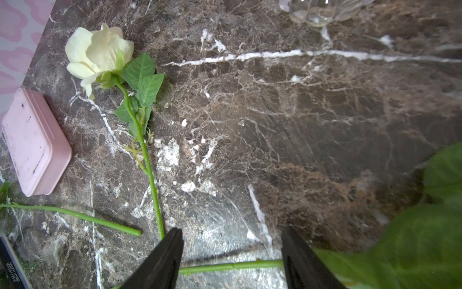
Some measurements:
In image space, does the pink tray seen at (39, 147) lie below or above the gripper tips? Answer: Above.
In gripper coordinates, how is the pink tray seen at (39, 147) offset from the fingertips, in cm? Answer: Left by 28.9cm, down by 2.4cm, forward by 15.2cm.
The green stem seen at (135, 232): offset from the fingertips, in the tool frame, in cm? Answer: Left by 11.0cm, down by 8.1cm, forward by 6.3cm.
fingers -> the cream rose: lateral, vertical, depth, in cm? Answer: Left by 16.1cm, up by 9.5cm, forward by 15.9cm.
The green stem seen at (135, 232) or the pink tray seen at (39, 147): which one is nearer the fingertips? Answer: The green stem.
